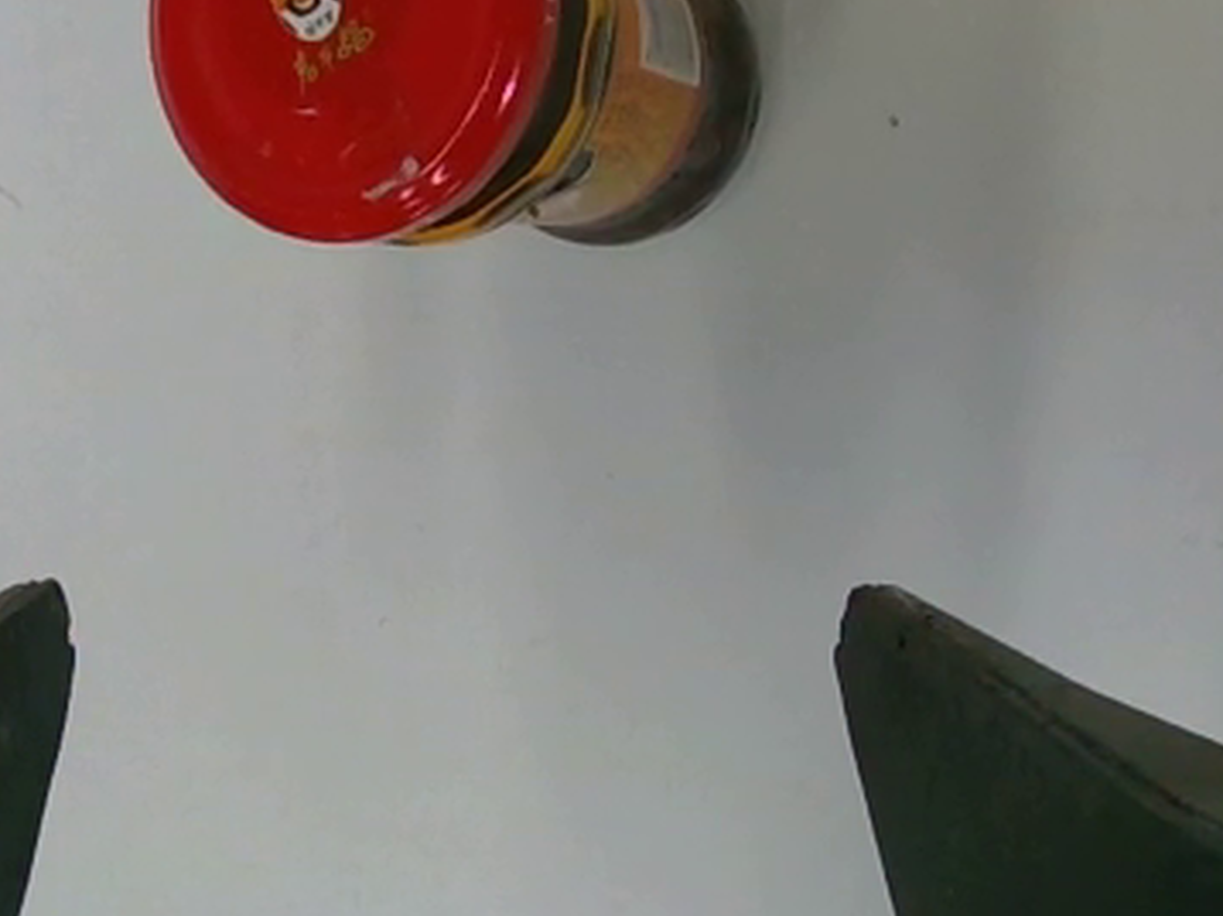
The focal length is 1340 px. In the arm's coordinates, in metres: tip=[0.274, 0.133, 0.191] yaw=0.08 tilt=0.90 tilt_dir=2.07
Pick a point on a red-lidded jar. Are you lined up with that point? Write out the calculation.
Red-lidded jar: at (404, 42)
Spot straight below the gripper: (814, 473)
Error right in the picture ~ -0.025 m
Error up in the picture ~ 0.071 m
Picture right, in the arm's axes = (cos(yaw), sin(yaw)) = (cos(0.08), sin(0.08)) = (0.997, 0.080)
Picture up, in the arm's axes = (-sin(yaw), cos(yaw)) = (-0.080, 0.997)
Move = error right * picture right + error up * picture up = -0.025 * (0.997, 0.080) + 0.071 * (-0.080, 0.997) = (-0.031, 0.069) m
Goal = tip + move = (0.274, 0.133) + (-0.031, 0.069) = (0.243, 0.202) m
Length of the move = sqrt((-0.031)**2 + 0.069**2) = 0.076 m
Lined up (within 0.02 m)? 0.076 >= 0.02, so no
